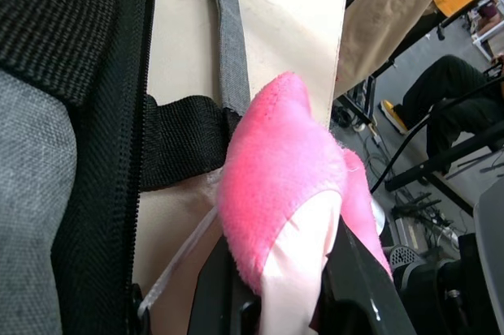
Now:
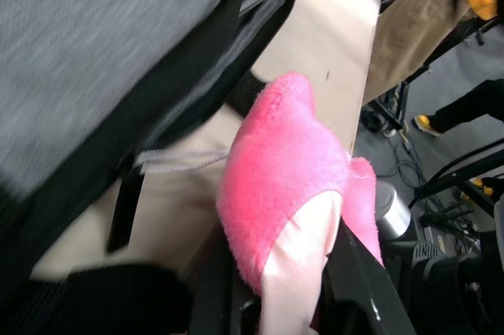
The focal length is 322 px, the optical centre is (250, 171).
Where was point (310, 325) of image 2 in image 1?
on the gripper
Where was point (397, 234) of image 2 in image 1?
hidden
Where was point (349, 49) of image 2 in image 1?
[314, 44]
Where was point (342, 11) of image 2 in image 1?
[306, 2]
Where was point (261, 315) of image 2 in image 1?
on the gripper
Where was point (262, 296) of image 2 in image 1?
on the gripper
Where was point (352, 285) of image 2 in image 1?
on the gripper
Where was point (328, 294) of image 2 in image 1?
on the gripper
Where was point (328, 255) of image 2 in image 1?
on the gripper
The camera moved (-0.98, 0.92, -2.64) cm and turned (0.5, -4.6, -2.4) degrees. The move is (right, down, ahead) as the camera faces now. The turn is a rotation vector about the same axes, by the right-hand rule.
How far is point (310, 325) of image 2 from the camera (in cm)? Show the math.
Same point in image 1: it moves with the camera, so can't triangulate
Estimated depth ~ 5.9 cm
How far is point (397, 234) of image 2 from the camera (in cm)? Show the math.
Same point in image 1: hidden, so can't triangulate
Estimated depth ~ 38.4 cm
